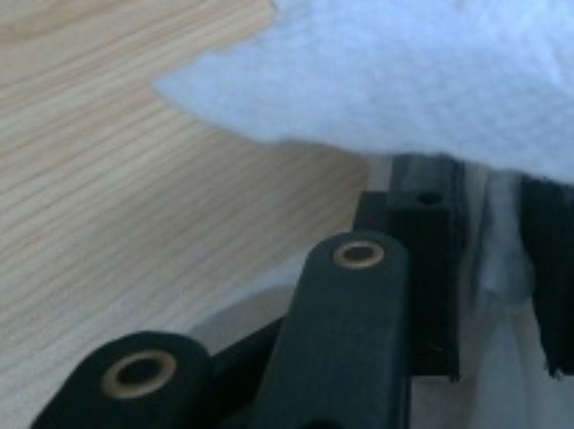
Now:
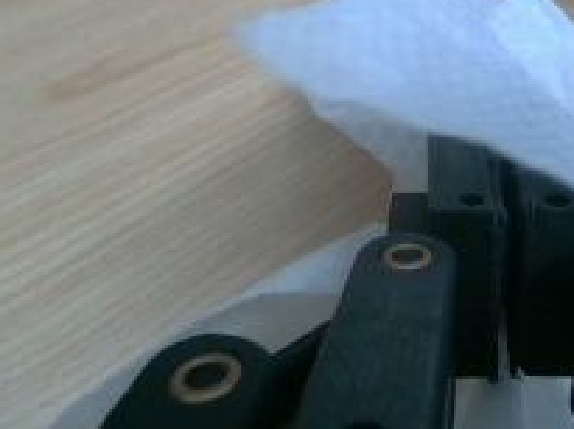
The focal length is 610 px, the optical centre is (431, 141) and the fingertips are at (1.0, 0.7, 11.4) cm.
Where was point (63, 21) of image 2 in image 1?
out of view
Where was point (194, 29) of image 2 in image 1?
out of view
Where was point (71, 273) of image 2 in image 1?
[24, 231]
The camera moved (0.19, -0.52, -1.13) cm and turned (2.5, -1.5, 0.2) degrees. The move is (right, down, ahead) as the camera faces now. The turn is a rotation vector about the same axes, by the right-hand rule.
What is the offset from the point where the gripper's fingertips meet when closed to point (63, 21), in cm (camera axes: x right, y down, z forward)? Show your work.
Match in image 1: out of view, so can't triangulate
Depth by eye ~ 15.6 cm
Right of the camera = (x - centre x) * depth / focal length = (63 - 431) * 15.6 / 610 = -9.4 cm
Down from the camera = (y - centre y) * depth / focal length = (21 - 141) * 15.6 / 610 = -3.1 cm
From the fingertips = (right, down, depth) - fingertips = (-9.4, -3.1, 15.6) - (1.0, 0.7, 11.4) = (-10.4, -3.8, 4.2) cm
Would closing now pinch that exact spot? no
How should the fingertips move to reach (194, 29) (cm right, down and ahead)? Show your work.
Match in image 1: out of view, so can't triangulate
Depth by eye ~ 15.9 cm
Right of the camera = (x - centre x) * depth / focal length = (194 - 431) * 15.9 / 610 = -6.2 cm
Down from the camera = (y - centre y) * depth / focal length = (29 - 141) * 15.9 / 610 = -2.9 cm
From the fingertips = (right, down, depth) - fingertips = (-6.2, -2.9, 15.9) - (1.0, 0.7, 11.4) = (-7.2, -3.6, 4.5) cm
Would closing now pinch that exact spot? no
